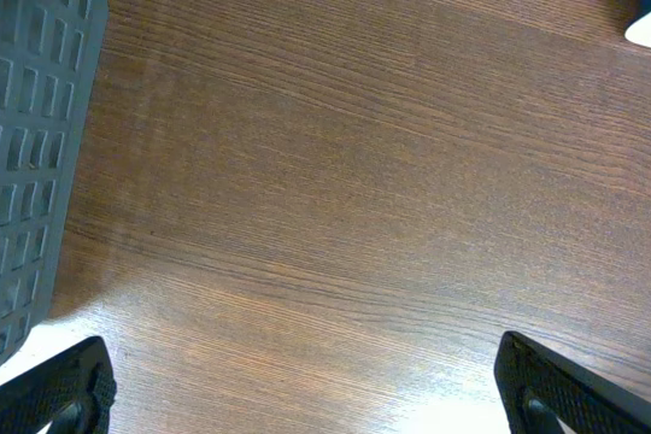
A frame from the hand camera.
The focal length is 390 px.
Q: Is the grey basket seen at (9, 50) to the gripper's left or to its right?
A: left
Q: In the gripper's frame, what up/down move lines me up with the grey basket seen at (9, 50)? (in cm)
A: 6.1 centimetres up
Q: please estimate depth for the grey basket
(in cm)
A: 22.1 centimetres
